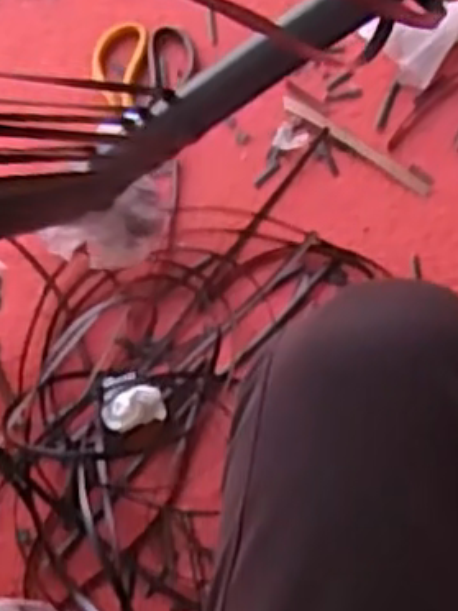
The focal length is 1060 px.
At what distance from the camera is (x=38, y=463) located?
0.933 meters

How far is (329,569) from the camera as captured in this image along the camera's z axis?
0.465 metres

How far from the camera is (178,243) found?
1.027 metres

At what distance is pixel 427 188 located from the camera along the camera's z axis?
104.5cm

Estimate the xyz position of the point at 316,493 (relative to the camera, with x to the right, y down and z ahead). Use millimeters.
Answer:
(39, 85, 475)

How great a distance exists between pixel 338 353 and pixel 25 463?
1.538ft

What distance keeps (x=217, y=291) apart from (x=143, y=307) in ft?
0.234

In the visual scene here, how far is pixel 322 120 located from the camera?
1.077 m

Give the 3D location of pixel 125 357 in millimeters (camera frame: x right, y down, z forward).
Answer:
(-94, 47, 971)

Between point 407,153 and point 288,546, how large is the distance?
0.664m

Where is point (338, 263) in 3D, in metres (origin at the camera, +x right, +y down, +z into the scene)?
(0.105, -0.040, 1.003)

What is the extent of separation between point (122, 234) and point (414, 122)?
587mm

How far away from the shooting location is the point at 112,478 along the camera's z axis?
943mm

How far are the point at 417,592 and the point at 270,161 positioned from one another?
66.8cm

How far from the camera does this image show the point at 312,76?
1118 mm

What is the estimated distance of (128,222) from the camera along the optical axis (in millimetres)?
564

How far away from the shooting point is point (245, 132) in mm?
1072
